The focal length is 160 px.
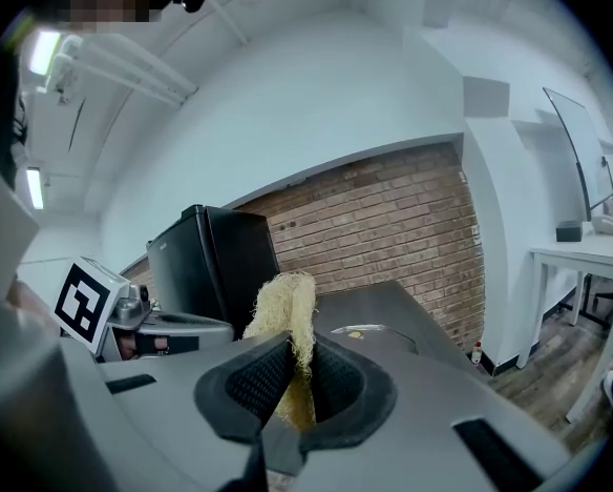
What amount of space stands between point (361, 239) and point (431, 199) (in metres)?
0.46

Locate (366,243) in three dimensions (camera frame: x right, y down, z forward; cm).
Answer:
(33.1, -1.5, 84.2)

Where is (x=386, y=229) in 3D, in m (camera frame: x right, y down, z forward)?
(0.436, -0.090, 0.812)

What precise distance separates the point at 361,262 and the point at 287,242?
452 millimetres

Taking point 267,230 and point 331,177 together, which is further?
point 331,177

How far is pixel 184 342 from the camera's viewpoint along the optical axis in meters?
0.12

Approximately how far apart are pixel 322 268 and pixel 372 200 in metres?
0.47

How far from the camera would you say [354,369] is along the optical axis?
0.197 feet

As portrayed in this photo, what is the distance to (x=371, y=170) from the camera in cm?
81.4

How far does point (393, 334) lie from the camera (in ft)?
1.23

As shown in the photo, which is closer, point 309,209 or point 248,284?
point 248,284

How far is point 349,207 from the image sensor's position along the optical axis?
0.86m

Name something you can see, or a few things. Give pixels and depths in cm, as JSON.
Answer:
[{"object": "scrubber", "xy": [281, 325], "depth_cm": 10.9}, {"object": "lid", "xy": [376, 333], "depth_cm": 40.6}]

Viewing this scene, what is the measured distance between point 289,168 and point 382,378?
871 millimetres

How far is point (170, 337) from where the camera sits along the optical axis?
11.0 centimetres

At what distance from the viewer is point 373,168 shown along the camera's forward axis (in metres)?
0.81

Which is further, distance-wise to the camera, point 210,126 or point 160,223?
point 160,223

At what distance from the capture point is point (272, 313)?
0.379 ft
